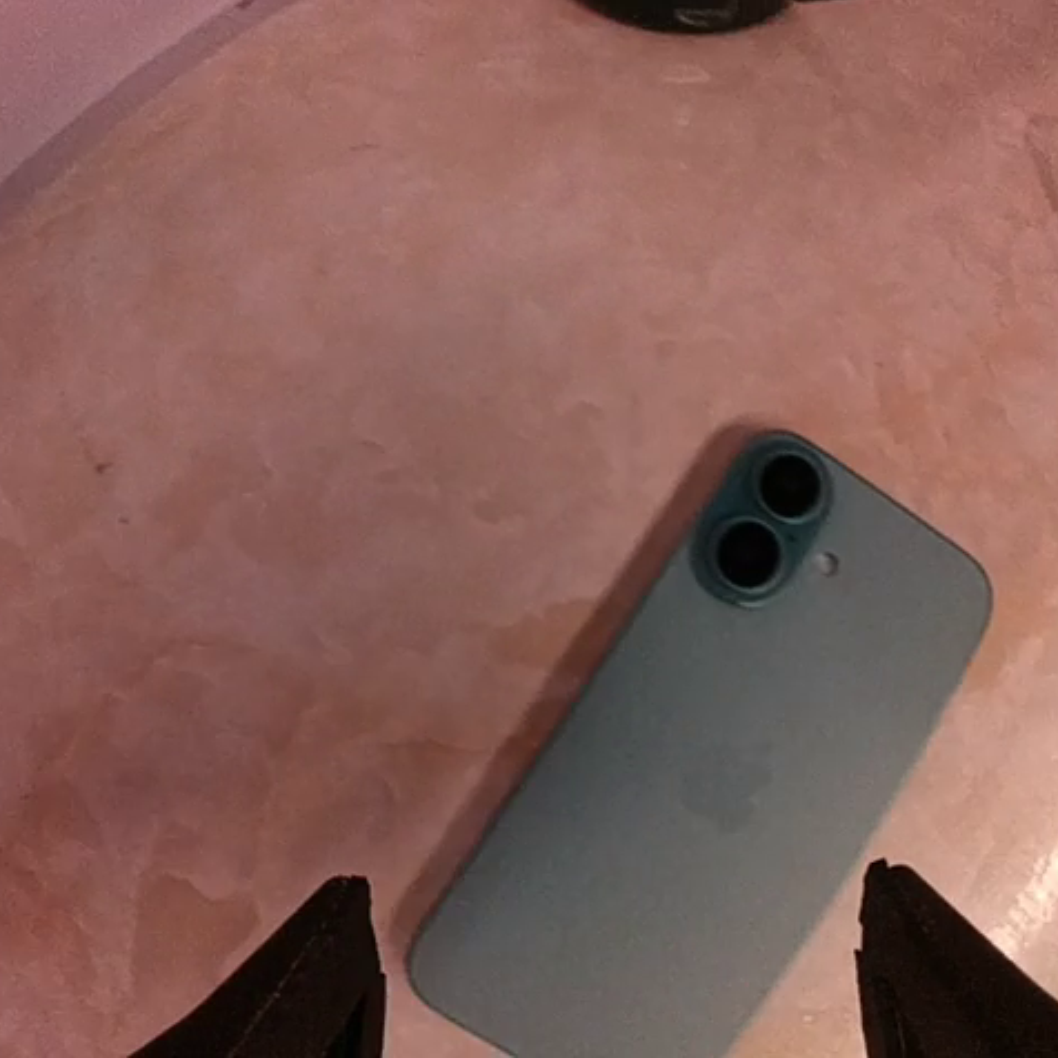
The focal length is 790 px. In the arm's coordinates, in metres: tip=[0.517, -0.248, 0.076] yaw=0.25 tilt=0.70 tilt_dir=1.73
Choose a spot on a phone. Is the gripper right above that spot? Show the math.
Phone: pixel (699, 807)
Where the gripper would land: (597, 843)
Error right in the picture ≈ 0.021 m
Error up in the picture ≈ 0.006 m
Picture right, in the arm's axes = (cos(yaw), sin(yaw)) = (cos(0.25), sin(0.25)) = (0.969, 0.247)
Picture up, in the arm's axes = (-sin(yaw), cos(yaw)) = (-0.247, 0.969)
Move = error right × picture right + error up × picture up = 0.021 × (0.969, 0.247) + 0.006 × (-0.247, 0.969) = (0.019, 0.011) m
Target = tip + move = (0.517, -0.248) + (0.019, 0.011) = (0.536, -0.237) m
Length of the move = √(0.019² + 0.011²) = 0.022 m
Lined up (within 0.02 m)? 0.022 ≥ 0.02, so no
